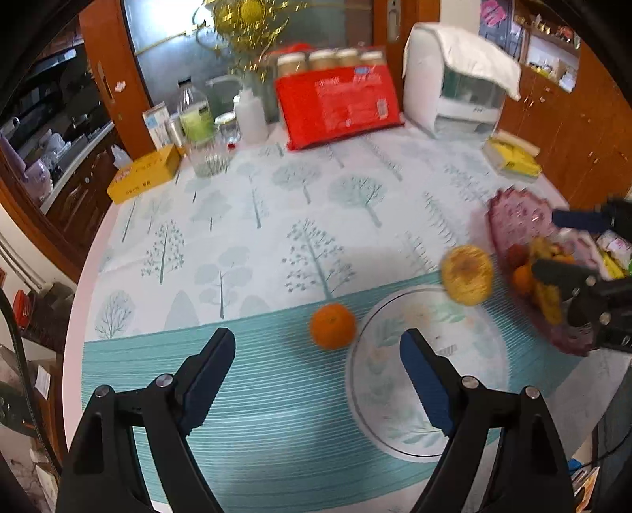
- Real-world size check: the red package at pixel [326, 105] or the orange at pixel [332, 324], which is smaller?
- the orange
- Which vertical direction in the image is the white round plate at pixel [385, 405] from the red package? Answer up or down.
- down
- Should the orange at pixel [332, 324] go down or up in the frame in order to reach the white round plate at pixel [385, 405]?
- down
- With the camera as the reference point, is the white round plate at pixel [385, 405] farther or closer than the red package?
- closer
- Versus the red package, is the orange at pixel [332, 324] closer or farther in camera depth?
- closer
